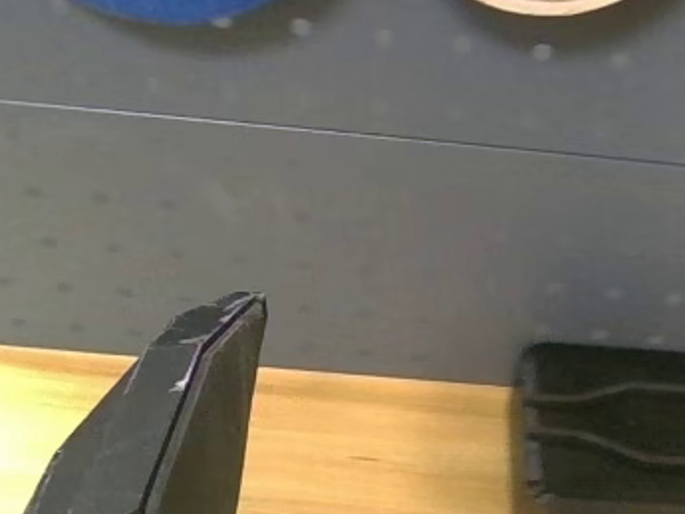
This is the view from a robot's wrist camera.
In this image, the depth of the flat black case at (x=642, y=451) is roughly 28.6 cm.
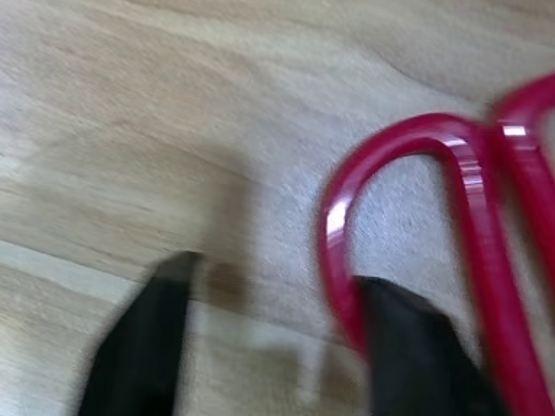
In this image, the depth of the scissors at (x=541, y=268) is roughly 13.0 cm.
